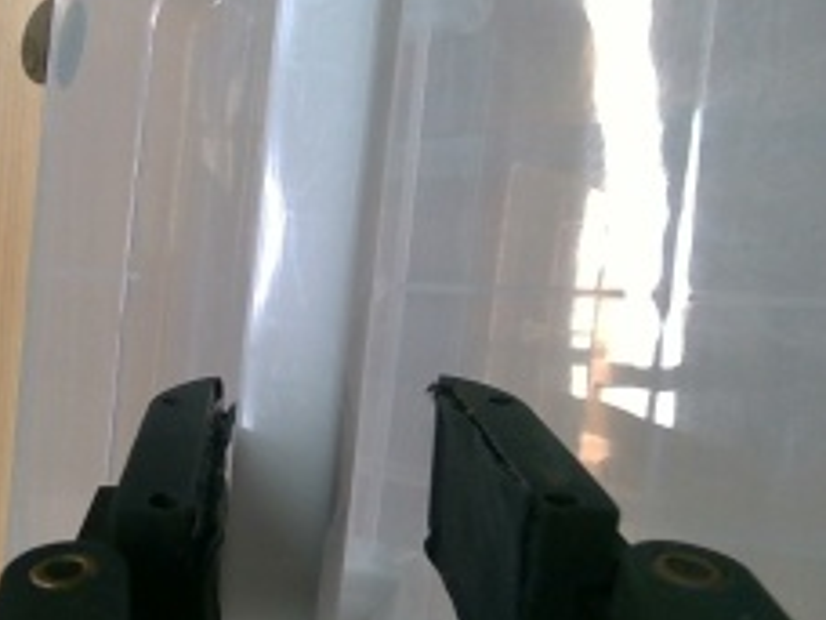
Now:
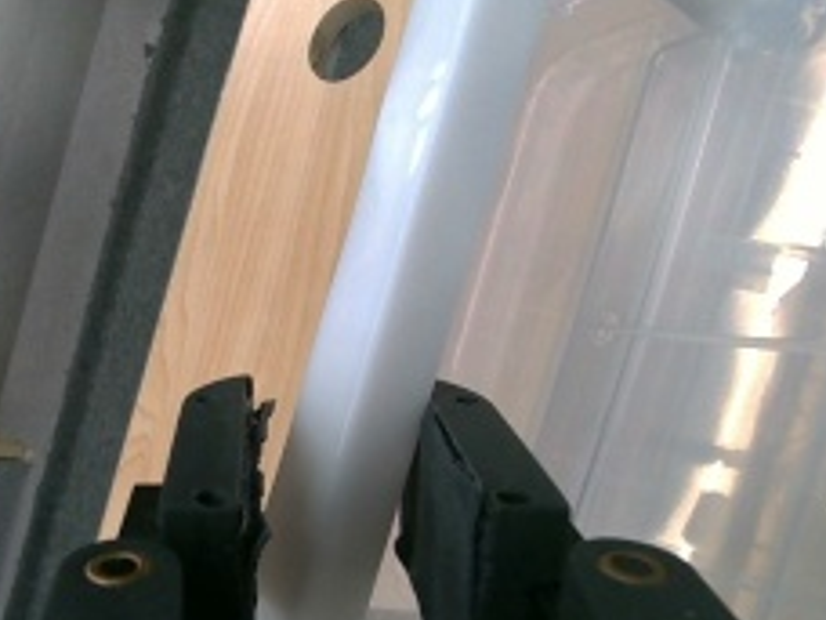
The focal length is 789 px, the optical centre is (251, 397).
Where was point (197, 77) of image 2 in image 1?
hidden
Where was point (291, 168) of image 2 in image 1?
[27, 175]
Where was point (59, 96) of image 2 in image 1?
out of view
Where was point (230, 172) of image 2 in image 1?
out of view
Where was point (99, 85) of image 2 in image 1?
out of view
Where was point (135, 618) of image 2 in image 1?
on the gripper
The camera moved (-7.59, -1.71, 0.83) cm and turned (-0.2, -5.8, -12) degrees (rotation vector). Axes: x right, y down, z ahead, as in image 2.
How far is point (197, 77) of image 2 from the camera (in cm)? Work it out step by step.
Same point in image 1: hidden, so can't triangulate
Depth: about 138.8 cm
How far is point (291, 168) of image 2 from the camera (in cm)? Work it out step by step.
Same point in image 1: (27, 175)
Lens distortion: small
With the camera's turn undone = (27, 175) rotated by (0.2, 5.8, 12) degrees = (160, 144)
Shift in x = 160 - 291 = -131 px
Pixels from centre = 160 - 251 = -91 px
Depth = (focal length * move right - pixels from centre * move ahead) / shift = (789 * (-7.59) - (-91) * 0.83) / (-131) = (-5988.51 - (-75.53)) / (-131) = -5912.98 / (-131) = 45.1 cm
